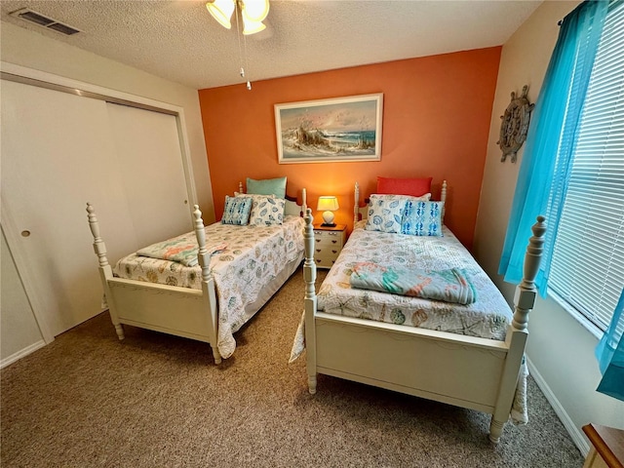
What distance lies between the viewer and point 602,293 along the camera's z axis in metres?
1.19

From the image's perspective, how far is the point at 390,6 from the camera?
1740 millimetres

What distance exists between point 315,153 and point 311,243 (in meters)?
2.19

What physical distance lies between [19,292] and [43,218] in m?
0.59

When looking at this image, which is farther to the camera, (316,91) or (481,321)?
(316,91)

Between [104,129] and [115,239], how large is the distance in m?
1.07

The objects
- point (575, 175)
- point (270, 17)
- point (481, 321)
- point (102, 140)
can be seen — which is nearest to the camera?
point (481, 321)

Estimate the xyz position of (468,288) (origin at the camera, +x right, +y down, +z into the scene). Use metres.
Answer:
(0.78, 0.27, 1.23)

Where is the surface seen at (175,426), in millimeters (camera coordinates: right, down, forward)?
(-747, 1057, 1350)

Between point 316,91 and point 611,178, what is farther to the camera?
point 316,91

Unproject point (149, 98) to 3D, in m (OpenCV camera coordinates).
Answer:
(-1.84, -1.53, 2.79)

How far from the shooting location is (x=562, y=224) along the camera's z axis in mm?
1479

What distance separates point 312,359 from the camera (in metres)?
1.45

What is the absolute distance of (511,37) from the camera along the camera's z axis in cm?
220

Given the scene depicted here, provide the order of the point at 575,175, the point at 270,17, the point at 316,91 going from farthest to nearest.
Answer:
1. the point at 316,91
2. the point at 270,17
3. the point at 575,175

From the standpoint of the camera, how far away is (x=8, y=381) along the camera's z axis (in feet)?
5.44

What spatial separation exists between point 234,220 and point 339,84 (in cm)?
203

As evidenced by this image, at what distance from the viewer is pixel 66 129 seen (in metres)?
2.11

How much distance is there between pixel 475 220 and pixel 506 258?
3.87 feet

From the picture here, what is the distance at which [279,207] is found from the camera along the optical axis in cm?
296

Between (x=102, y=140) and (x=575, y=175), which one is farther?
(x=102, y=140)

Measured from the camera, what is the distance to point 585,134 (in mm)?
1333

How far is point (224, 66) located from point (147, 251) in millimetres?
2118
